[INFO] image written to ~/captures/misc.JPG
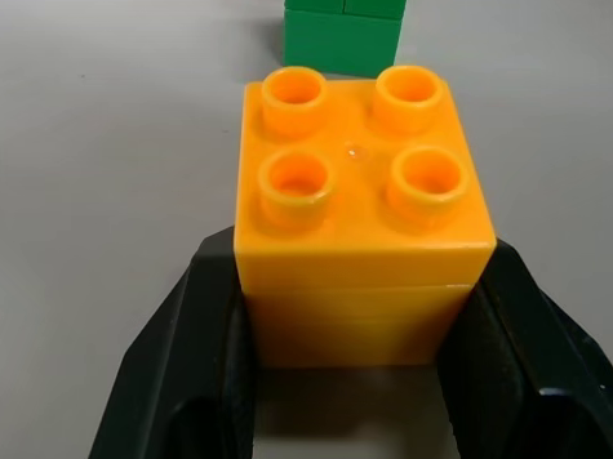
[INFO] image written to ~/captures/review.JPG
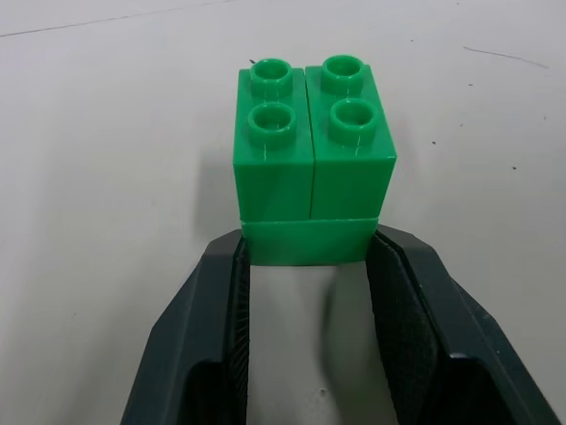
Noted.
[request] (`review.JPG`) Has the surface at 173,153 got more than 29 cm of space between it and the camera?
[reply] no
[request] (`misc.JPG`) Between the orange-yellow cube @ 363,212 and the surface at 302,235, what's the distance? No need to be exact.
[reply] 1 cm
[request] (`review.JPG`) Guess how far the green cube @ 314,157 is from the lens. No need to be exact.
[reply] 8 cm
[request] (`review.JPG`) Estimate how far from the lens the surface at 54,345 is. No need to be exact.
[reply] 9 cm
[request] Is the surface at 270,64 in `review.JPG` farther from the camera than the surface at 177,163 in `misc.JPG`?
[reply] no
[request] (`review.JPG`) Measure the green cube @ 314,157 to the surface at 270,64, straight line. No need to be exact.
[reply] 3 cm
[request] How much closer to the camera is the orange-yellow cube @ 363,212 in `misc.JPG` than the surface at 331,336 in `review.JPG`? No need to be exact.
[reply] 2 cm
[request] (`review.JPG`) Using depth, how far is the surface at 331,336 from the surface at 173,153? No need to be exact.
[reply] 8 cm
